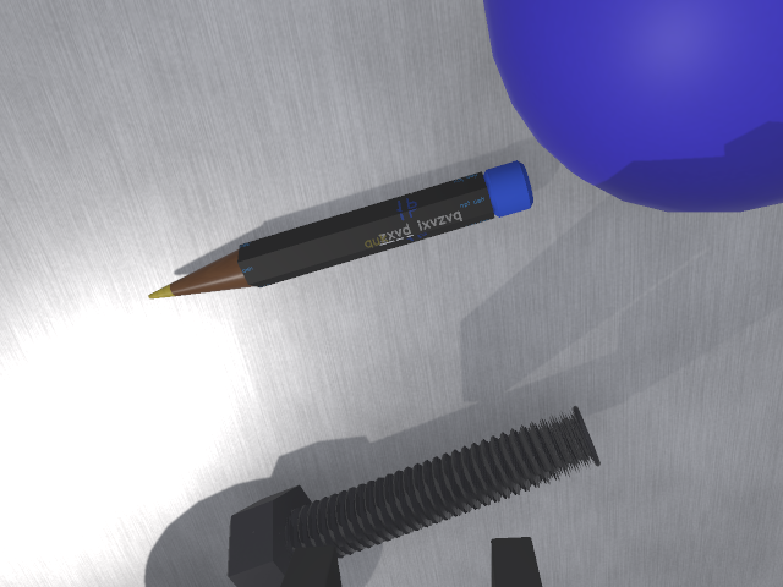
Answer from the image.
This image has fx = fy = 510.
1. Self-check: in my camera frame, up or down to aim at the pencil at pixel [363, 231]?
Up.
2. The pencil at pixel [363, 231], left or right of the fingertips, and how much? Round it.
Left 0.01 m.
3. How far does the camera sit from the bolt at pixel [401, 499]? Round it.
0.13 m.
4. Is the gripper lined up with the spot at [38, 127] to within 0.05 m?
Nope.
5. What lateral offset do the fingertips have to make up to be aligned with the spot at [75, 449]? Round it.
Left 0.09 m.
